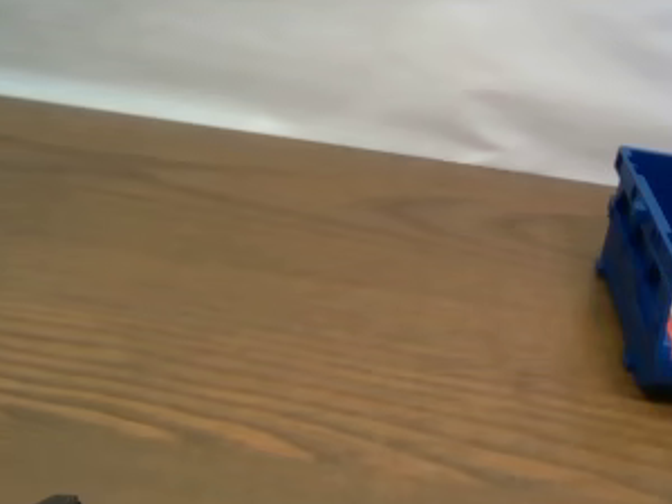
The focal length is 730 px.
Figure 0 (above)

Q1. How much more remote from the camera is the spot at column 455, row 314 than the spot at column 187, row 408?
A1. 0.076 metres

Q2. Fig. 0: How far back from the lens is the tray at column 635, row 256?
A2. 0.395 metres

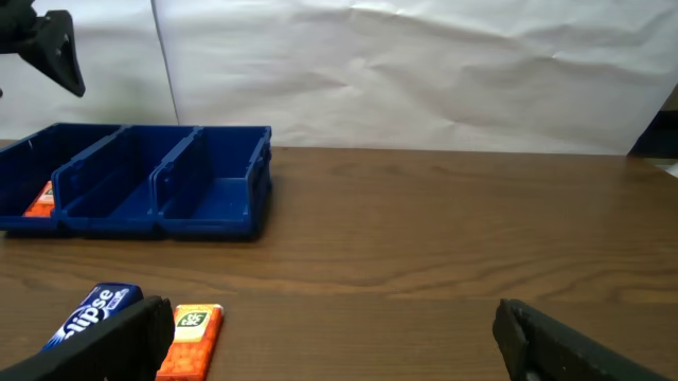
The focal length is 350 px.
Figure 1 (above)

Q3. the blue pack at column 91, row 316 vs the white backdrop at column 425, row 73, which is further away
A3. the white backdrop

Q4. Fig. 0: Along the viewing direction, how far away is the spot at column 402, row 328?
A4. 0.408 metres

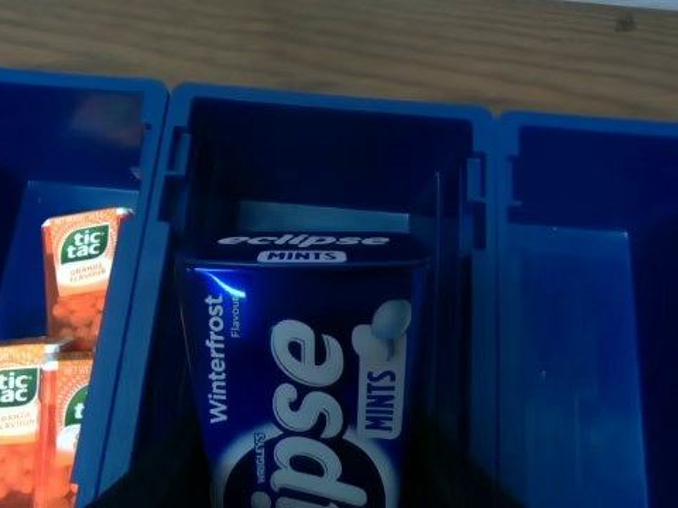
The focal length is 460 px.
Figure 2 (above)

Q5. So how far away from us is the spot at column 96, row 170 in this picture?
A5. 0.188 metres

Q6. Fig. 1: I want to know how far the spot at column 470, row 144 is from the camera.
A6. 0.608 metres

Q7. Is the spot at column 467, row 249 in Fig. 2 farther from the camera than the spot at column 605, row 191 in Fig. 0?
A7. no

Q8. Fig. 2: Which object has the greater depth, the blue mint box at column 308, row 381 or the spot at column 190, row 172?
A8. the spot at column 190, row 172

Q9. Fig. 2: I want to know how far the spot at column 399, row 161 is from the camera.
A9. 0.167 metres

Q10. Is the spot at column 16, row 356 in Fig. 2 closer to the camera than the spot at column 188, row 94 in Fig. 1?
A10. yes

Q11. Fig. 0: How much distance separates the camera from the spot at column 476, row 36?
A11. 0.549 metres

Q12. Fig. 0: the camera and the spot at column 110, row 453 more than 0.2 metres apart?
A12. yes

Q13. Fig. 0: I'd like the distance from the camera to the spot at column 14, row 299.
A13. 0.411 metres

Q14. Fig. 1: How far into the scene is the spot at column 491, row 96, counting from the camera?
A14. 0.564 metres

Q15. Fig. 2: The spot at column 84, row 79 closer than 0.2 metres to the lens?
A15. yes

